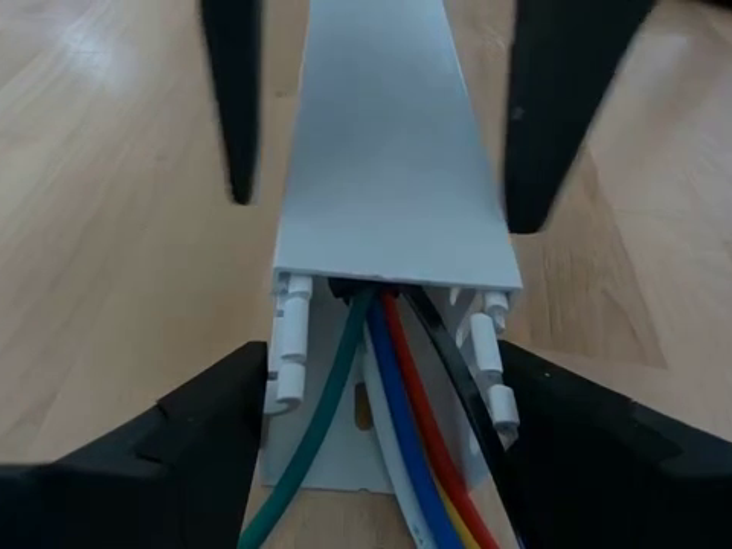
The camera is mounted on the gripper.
Query: Give me the range from the camera to point 651,284. Answer in centimetres.
Result: 17.5 centimetres
Query: Measure point 19,398 to point 618,296, straight line. Answer in centimetres.
Result: 17.9 centimetres
Query: Depth estimate for point 493,128, please. Answer in centimetres.
Result: 22.9 centimetres
Query: what is distance between point 508,438 and point 241,452
Answer in centimetres.
Result: 4.6 centimetres
